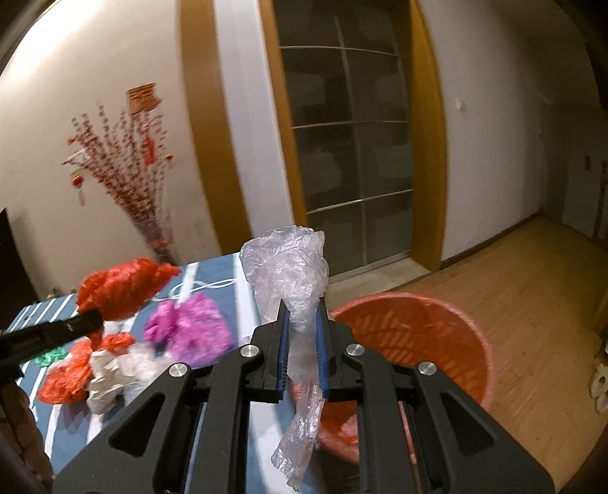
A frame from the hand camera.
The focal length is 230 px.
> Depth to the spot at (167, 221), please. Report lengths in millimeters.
roughly 626 millimeters
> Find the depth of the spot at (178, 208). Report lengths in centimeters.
roughly 89.5 centimeters
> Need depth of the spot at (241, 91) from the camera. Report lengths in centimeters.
roughly 78.5 centimeters
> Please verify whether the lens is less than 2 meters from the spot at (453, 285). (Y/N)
Y
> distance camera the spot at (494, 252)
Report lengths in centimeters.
roughly 160.1 centimeters
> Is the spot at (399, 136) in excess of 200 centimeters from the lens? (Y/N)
N
